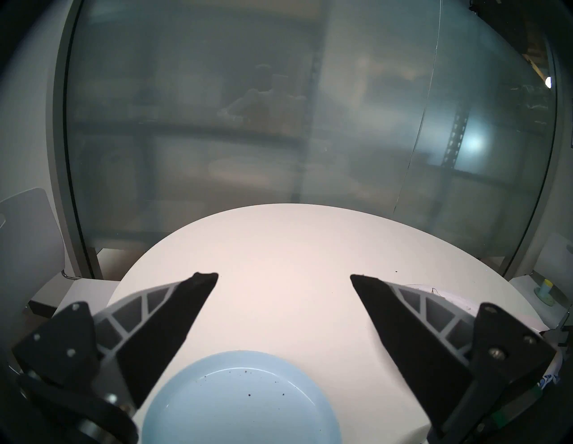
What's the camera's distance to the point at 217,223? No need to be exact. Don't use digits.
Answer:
Fifty-six centimetres
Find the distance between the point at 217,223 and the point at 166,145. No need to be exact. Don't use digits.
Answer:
Forty-one centimetres
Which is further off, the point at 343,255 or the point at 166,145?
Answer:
The point at 166,145
